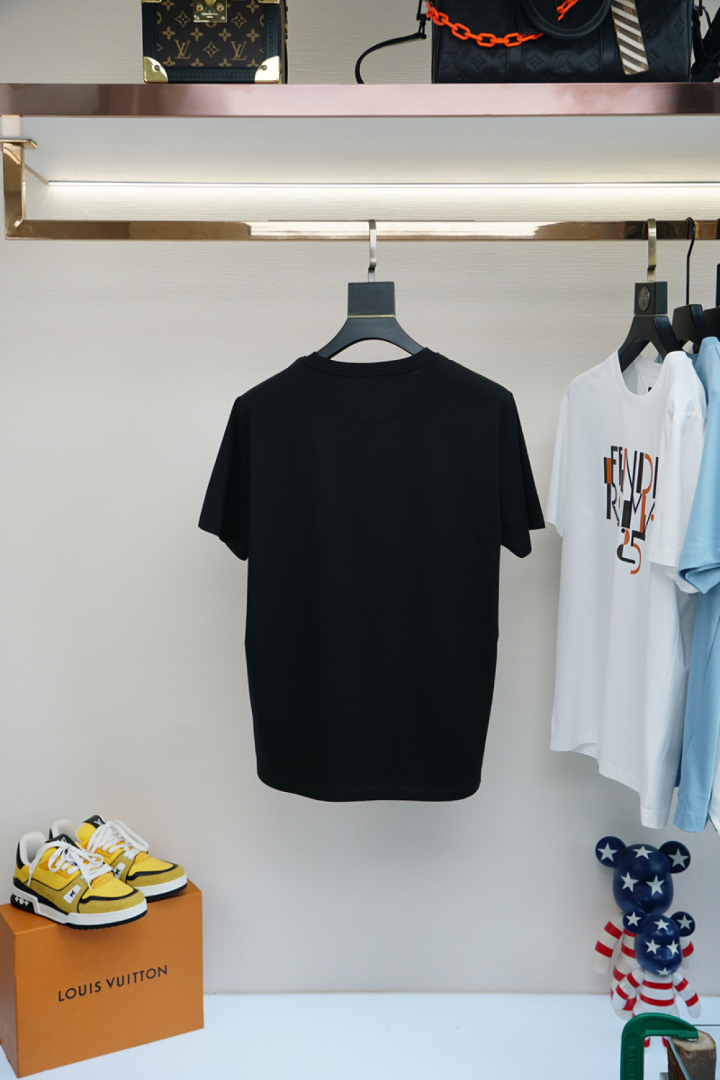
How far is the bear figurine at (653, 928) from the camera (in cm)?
222.5
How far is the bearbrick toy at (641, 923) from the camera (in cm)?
222.5
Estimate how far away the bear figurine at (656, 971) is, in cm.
211.2
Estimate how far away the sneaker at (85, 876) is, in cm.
209.3
